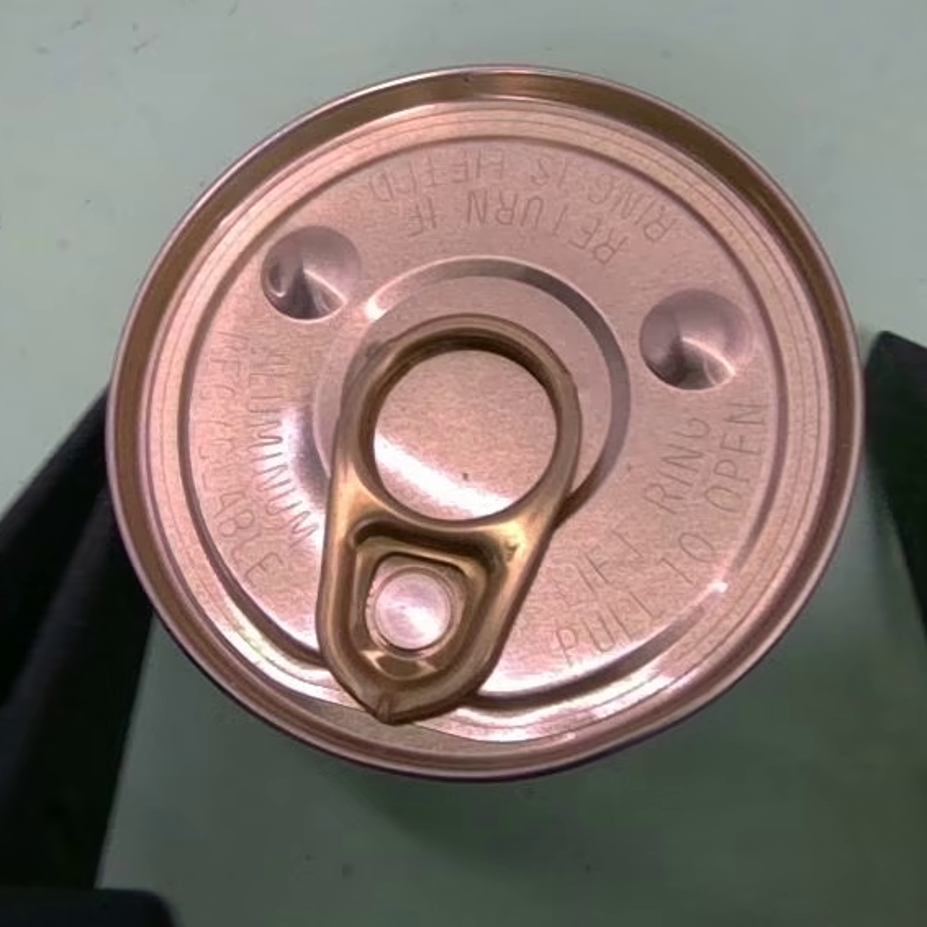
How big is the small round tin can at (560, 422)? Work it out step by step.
Real span ≈ 6.1 cm
Opposite edges: (108, 422), (860, 422)
Apparent span = 860 − 108 = 752 px
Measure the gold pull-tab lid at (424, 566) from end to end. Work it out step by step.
Real span ≈ 3.2 cm
Opposite edges: (386, 721), (487, 317)
Apparent span = √((487 − 386)² + (721 − 317)²) = 416 px
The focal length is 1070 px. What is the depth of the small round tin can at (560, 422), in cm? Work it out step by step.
Distance = focal length × real span ÷ apparent span = 1070 × 6.1 ÷ 752 = 8.7 cm
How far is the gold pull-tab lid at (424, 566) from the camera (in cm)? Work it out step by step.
Distance = focal length × real span ÷ apparent span = 1070 × 3.2 ÷ 416 = 8.2 cm
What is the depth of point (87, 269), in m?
0.134
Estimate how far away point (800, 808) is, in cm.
10.6
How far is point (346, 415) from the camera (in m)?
0.086
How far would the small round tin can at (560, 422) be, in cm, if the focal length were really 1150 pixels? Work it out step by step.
Distance = focal length × real span ÷ apparent span = 1150 × 6.1 ÷ 752 = 9.3 cm
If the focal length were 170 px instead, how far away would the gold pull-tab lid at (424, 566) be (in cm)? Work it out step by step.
Distance = focal length × real span ÷ apparent span = 170 × 3.2 ÷ 416 = 1.3 cm
